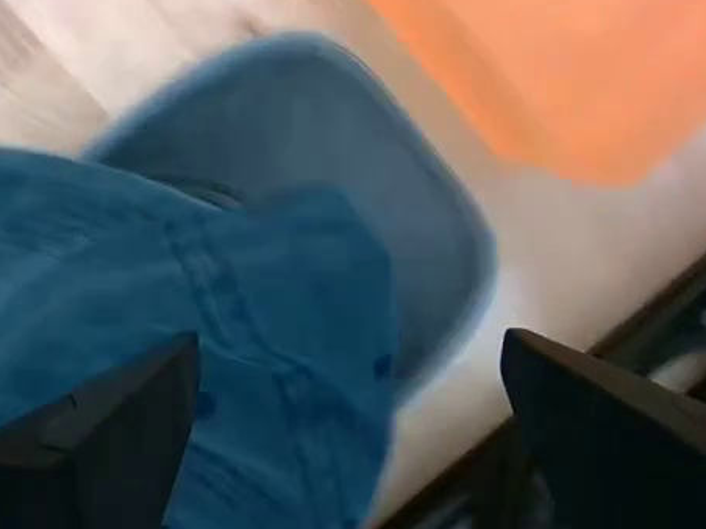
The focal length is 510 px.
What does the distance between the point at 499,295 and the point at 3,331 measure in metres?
0.22

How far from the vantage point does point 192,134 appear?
22.3cm

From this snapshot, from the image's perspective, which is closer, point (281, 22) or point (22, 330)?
point (22, 330)

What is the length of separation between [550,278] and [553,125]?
7.5 centimetres

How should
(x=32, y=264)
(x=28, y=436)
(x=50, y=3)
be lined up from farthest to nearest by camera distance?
(x=50, y=3), (x=32, y=264), (x=28, y=436)

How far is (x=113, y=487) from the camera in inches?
2.57

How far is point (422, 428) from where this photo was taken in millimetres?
269

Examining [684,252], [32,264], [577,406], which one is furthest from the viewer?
[684,252]

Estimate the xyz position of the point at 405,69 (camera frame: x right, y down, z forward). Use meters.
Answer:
(0.023, -0.090, 0.235)

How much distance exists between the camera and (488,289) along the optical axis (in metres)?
0.26

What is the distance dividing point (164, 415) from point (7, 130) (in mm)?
196

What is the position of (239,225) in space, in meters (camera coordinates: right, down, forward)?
(-0.039, -0.013, 0.171)

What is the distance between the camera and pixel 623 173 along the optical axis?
0.856 feet

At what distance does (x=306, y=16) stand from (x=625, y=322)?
0.727ft

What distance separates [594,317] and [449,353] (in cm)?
7.9

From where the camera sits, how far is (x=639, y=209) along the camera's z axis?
26.9 centimetres

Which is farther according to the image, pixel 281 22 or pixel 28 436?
pixel 281 22

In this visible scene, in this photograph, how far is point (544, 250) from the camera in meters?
0.26

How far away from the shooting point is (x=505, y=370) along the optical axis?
0.359ft

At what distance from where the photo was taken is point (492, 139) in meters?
0.25

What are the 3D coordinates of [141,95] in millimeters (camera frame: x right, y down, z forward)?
(-95, -76, 217)

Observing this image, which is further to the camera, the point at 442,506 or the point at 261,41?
the point at 442,506

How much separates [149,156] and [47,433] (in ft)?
0.60
